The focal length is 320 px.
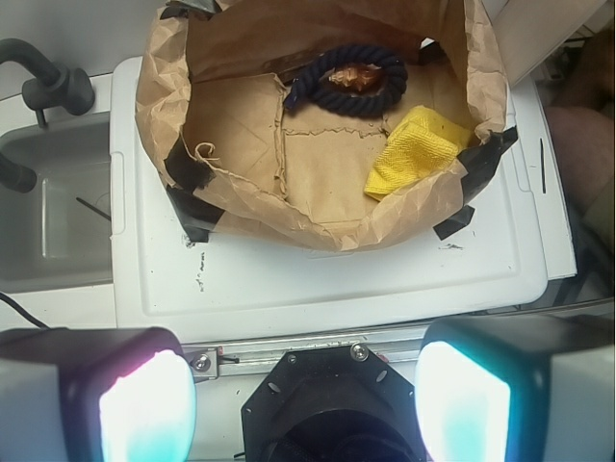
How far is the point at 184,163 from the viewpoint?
0.193 metres

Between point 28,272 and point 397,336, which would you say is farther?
point 28,272

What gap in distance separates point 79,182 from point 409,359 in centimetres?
43.5

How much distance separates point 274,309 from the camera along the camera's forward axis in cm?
28.7

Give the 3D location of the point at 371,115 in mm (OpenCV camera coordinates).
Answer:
(75, -115, 300)

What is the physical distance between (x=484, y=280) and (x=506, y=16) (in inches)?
9.28

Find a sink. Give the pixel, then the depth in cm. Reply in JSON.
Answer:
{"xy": [48, 203], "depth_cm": 39.3}

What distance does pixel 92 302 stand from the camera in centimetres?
33.4

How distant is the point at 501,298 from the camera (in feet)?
0.922

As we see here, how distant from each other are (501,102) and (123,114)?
334 millimetres

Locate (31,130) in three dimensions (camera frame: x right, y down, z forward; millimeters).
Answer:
(-348, -140, 392)

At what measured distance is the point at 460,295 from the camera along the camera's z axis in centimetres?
28.3

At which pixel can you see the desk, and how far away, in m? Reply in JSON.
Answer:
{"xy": [318, 280], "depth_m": 0.288}

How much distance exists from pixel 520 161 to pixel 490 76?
0.470 feet

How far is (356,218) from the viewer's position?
29.1 cm

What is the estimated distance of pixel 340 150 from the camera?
298 millimetres

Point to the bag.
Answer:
(337, 226)

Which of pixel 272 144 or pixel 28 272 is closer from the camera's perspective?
pixel 272 144

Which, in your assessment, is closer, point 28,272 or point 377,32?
point 377,32

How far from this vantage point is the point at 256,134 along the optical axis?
29.7 centimetres
